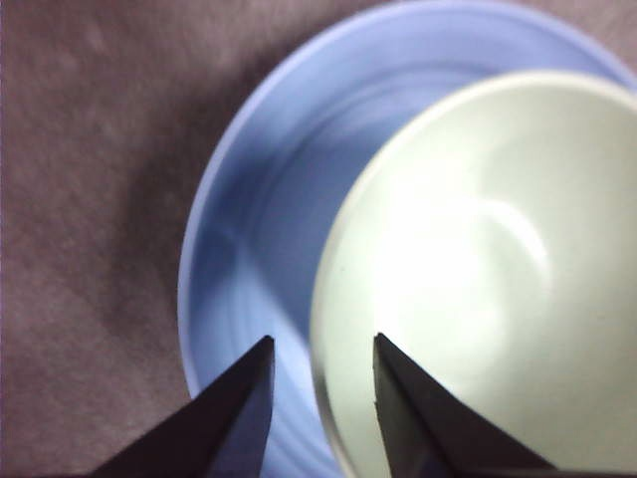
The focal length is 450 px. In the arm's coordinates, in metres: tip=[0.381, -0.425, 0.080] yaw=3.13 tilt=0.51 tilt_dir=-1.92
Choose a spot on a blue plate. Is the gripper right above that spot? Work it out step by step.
Blue plate: at (289, 158)
Going straight down, the gripper lands at: (329, 348)
Offset right in the image ~ -0.008 m
Offset up in the image ~ 0.062 m
Image right, in the arm's axes = (cos(yaw), sin(yaw)) = (cos(3.13), sin(3.13)) = (-1.000, 0.012)
Image up, in the arm's axes = (-sin(yaw), cos(yaw)) = (-0.012, -1.000)
Move = offset right * image right + offset up * image up = -0.008 * (-1.000, 0.012) + 0.062 * (-0.012, -1.000) = (0.007, -0.062) m
Target = tip + move = (0.381, -0.425) + (0.007, -0.062) = (0.388, -0.487) m
Distance to move = sqrt(0.007**2 + (-0.062)**2) = 0.062 m
Lined up (within 0.02 m)? 0.062 >= 0.02, so no
